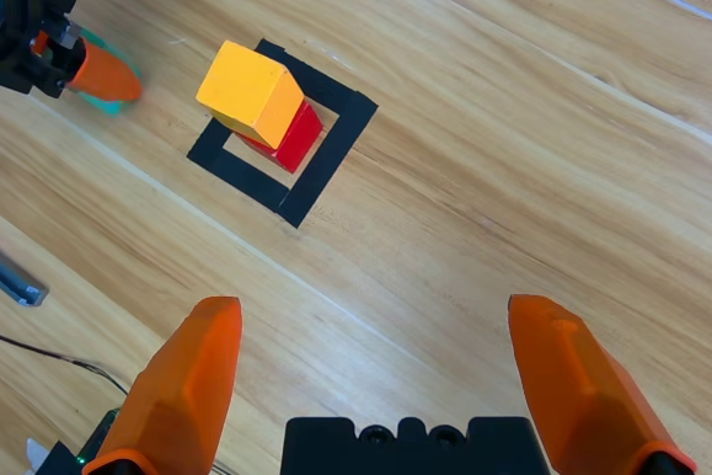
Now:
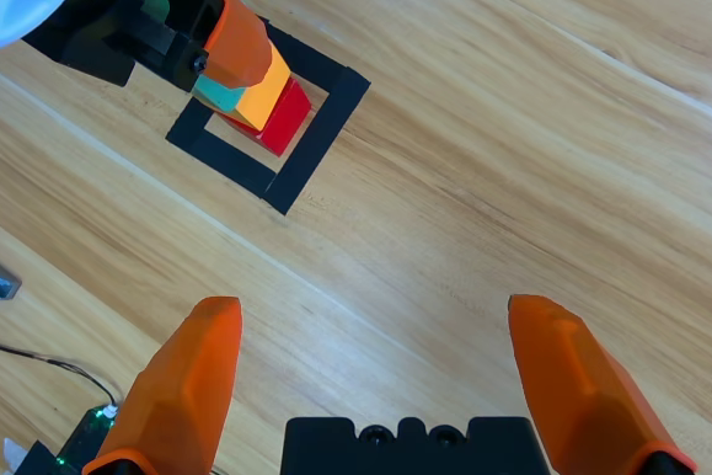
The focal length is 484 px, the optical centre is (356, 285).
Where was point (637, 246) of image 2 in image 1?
[630, 258]
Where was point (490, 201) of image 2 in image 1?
[490, 215]
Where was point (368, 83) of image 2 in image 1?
[376, 105]
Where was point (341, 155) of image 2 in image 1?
[350, 172]
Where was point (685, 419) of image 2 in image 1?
[679, 423]
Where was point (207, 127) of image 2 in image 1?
[225, 146]
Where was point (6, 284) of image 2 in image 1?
[35, 292]
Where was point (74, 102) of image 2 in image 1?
[102, 123]
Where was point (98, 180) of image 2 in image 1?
[123, 195]
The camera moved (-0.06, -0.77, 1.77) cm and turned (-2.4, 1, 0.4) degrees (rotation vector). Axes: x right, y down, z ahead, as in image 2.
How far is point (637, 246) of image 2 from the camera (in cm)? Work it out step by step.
Match in image 1: (630, 258)
Lens distortion: small
Corrected for the turn = (630, 258) rotated by (2.4, -1, -0.4) degrees = (620, 236)
Disparity in x = 620 - 637 = -17 px
Pixels from centre = 620 - 356 = 264 px
Depth = (focal length · move right - pixels from centre · move ahead) / disparity = (484 · (-0.06) - 264 · 1.77) / (-17) = (-29.04 - 467.28) / (-17) = -496.32 / (-17) = 29.2 cm
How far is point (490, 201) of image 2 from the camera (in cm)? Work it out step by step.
Match in image 1: (490, 215)
Lens distortion: small
Corrected for the turn = (490, 215) rotated by (2.4, -1, -0.4) degrees = (481, 194)
Disparity in x = 481 - 490 = -9 px, too small to triangulate
Estimated depth ≈ 29.9 cm
